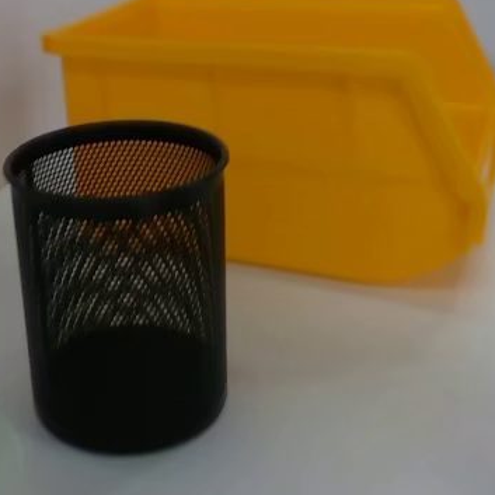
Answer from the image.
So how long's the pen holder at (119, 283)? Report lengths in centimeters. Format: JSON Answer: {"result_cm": 12.9}
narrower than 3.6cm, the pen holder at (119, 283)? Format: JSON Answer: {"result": false}
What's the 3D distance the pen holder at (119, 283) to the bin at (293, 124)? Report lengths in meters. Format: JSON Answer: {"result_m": 0.145}
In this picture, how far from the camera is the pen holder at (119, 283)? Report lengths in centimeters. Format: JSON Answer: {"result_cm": 29.2}
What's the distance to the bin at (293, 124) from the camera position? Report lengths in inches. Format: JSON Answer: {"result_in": 15.6}
